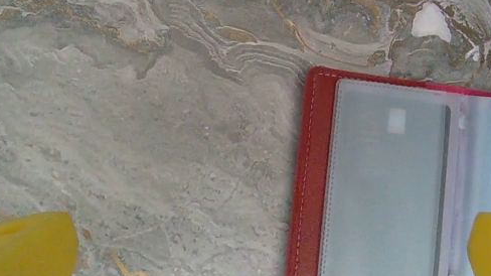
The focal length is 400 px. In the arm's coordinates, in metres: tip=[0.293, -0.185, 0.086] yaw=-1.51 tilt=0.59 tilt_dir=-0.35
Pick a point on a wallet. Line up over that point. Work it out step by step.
Wallet: at (403, 158)
Going straight down, the gripper lands at: (227, 187)
Error right in the image: about 0.079 m
Error up in the image: about 0.010 m
Image right, in the arm's axes = (cos(yaw), sin(yaw)) = (cos(-1.51), sin(-1.51)) = (0.061, -0.998)
Image up, in the arm's axes = (-sin(yaw), cos(yaw)) = (0.998, 0.061)
Move = error right * image right + error up * image up = 0.079 * (0.061, -0.998) + 0.010 * (0.998, 0.061) = (0.015, -0.078) m
Target = tip + move = (0.293, -0.185) + (0.015, -0.078) = (0.308, -0.263) m
Distance to move = sqrt(0.015^2 + (-0.078)^2) = 0.079 m
Lined up before the move (within 0.02 m)? 0.079 >= 0.02, so no
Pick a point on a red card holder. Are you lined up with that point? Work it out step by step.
Red card holder: at (318, 110)
Going straight down, the gripper lands at: (227, 187)
Error right in the image: about 0.038 m
Error up in the image: about 0.032 m
Image right, in the arm's axes = (cos(yaw), sin(yaw)) = (cos(-1.51), sin(-1.51)) = (0.061, -0.998)
Image up, in the arm's axes = (-sin(yaw), cos(yaw)) = (0.998, 0.061)
Move = error right * image right + error up * image up = 0.038 * (0.061, -0.998) + 0.032 * (0.998, 0.061) = (0.034, -0.036) m
Target = tip + move = (0.293, -0.185) + (0.034, -0.036) = (0.327, -0.221) m
Distance to move = sqrt(0.034^2 + (-0.036)^2) = 0.050 m
Lined up (within 0.02 m)? 0.050 >= 0.02, so no
